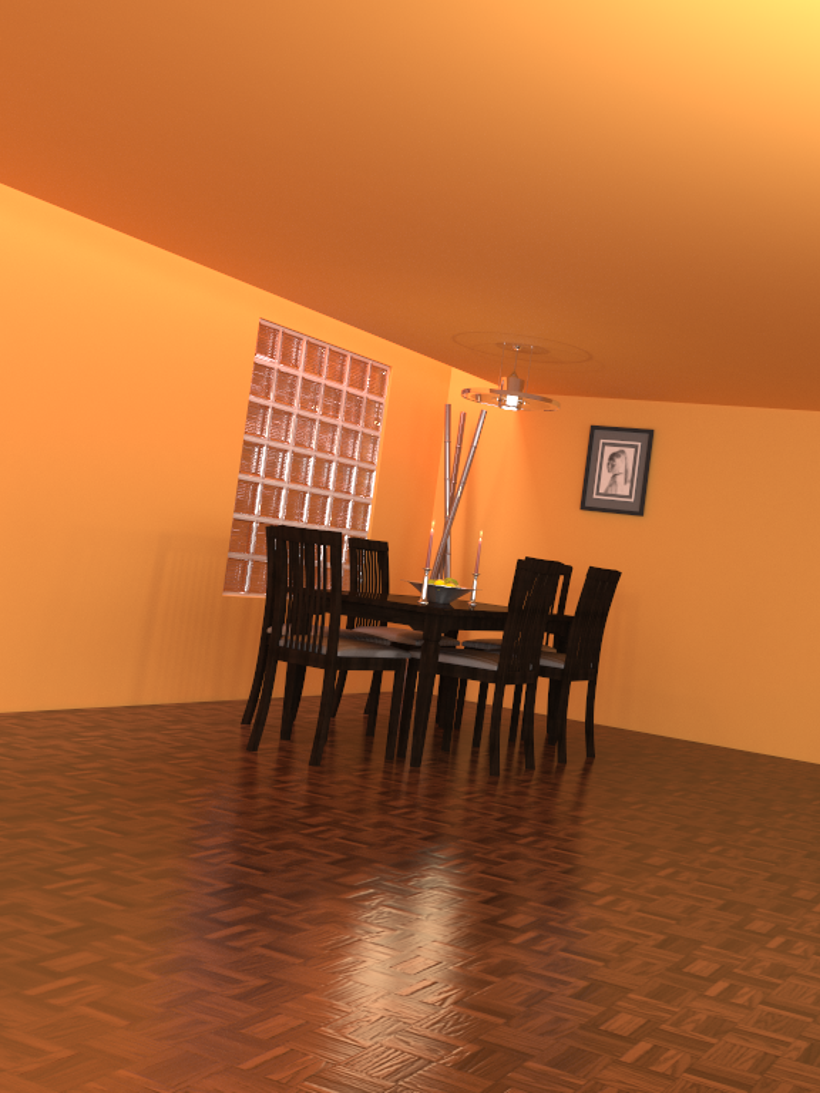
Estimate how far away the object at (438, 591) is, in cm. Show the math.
Endpoints: (415, 591), (470, 591)
True span ≈ 22.1 cm
Span in pixels = 470 − 415 = 55 px
Focal length ≈ 1260 px
Depth = focal length × true span ÷ span in pixels = 1260 × 22.1 ÷ 55 = 506.3 cm
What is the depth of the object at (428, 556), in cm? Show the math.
Endpoints: (432, 522), (423, 603)
True span ≈ 31.4 cm
Span in pixels = √((432 − 423)² + (603 − 522)²) = 81 px
Depth = focal length × true span ÷ span in pixels = 1260 × 31.4 ÷ 81 = 488.4 cm
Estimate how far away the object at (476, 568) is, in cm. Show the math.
Endpoints: (481, 531), (472, 605)
True span ≈ 32.2 cm
Span in pixels = √((481 − 472)² + (605 − 531)²) = 75 px
Depth = focal length × true span ÷ span in pixels = 1260 × 32.2 ÷ 75 = 541.0 cm
